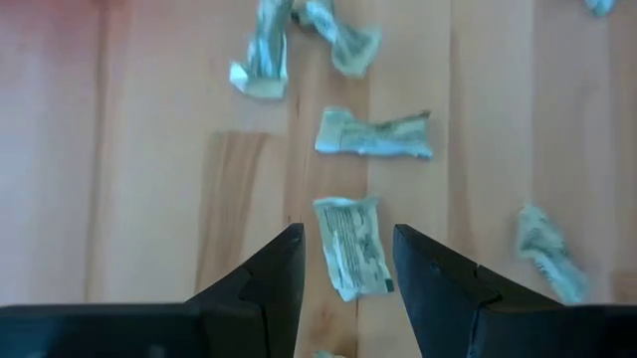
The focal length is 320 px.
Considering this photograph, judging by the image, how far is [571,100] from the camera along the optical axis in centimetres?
17.6

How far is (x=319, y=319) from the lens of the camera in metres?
0.166

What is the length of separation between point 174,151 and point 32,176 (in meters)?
0.074

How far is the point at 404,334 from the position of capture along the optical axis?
0.167m

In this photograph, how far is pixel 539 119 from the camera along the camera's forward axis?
0.573 feet

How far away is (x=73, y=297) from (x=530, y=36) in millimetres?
280

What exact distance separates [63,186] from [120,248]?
0.145 feet

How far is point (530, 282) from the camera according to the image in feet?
0.556

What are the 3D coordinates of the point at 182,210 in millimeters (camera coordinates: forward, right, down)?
(166, -72, 15)

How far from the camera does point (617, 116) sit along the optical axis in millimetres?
176

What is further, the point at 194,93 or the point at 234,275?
the point at 194,93

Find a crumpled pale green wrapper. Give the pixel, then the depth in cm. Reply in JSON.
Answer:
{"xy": [350, 245], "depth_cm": 16.4}

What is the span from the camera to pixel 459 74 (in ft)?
0.573

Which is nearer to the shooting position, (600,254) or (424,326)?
(424,326)

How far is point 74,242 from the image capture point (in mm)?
164

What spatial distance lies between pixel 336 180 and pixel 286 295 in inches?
4.00

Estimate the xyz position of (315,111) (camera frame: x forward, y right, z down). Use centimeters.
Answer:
(17.1, -0.3, -3.7)
